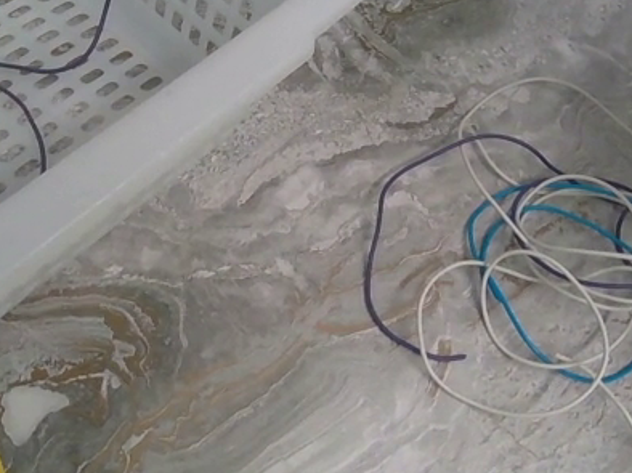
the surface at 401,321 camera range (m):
0.25
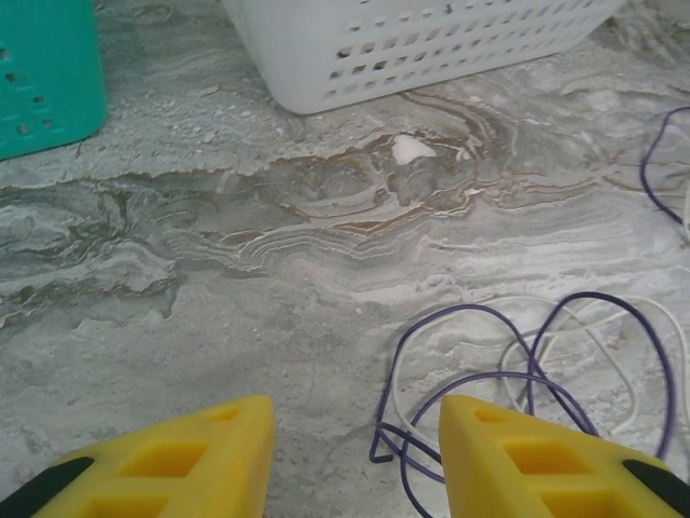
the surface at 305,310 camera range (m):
0.17
